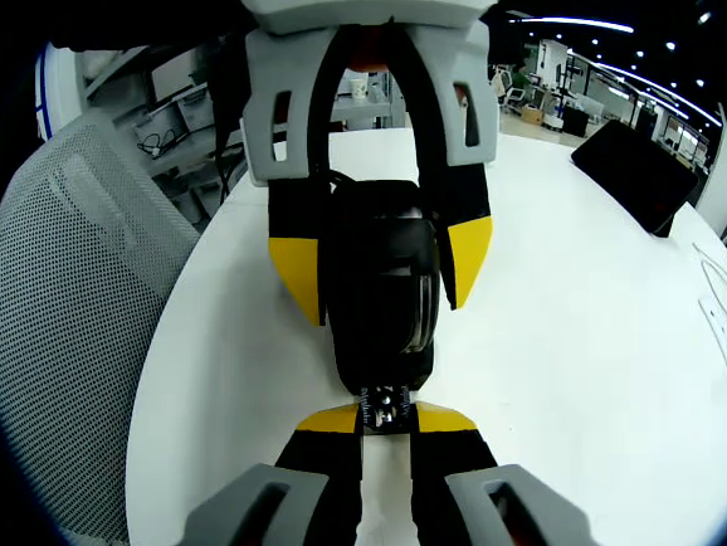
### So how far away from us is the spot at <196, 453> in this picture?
Approx. 102 mm.

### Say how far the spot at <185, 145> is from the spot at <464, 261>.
Approx. 1268 mm.

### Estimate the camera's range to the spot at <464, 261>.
Approx. 109 mm.

